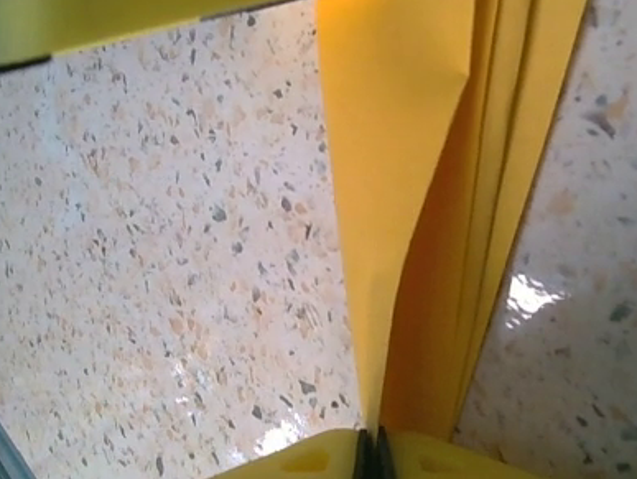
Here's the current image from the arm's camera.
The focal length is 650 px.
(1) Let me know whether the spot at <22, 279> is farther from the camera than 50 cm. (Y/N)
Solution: N
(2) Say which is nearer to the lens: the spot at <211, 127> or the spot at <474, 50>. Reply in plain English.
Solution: The spot at <474, 50> is in front.
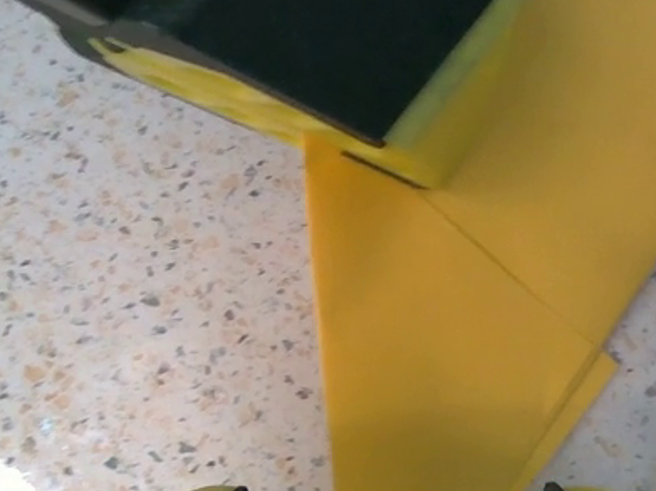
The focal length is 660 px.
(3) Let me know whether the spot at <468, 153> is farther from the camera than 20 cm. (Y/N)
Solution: N
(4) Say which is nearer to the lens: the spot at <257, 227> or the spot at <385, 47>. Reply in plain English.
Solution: The spot at <385, 47> is in front.
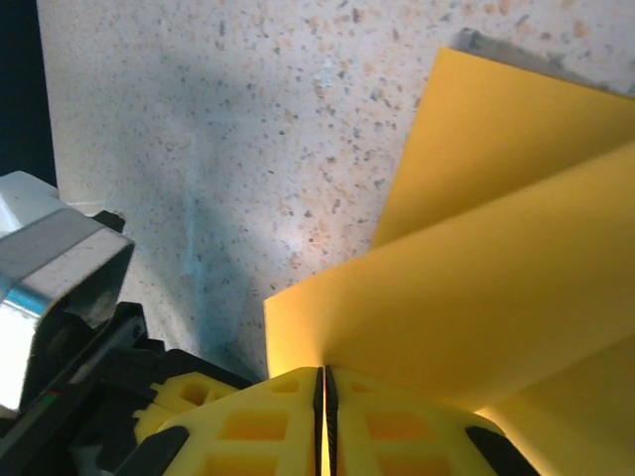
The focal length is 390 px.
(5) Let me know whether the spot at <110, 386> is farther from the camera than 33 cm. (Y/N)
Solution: N
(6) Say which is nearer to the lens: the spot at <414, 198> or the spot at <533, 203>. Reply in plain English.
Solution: The spot at <533, 203> is in front.
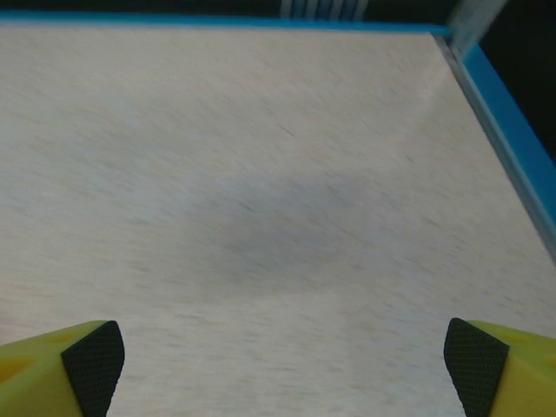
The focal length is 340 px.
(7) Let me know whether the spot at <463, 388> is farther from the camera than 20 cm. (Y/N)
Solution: N
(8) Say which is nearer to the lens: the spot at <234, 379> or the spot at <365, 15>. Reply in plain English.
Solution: The spot at <234, 379> is in front.
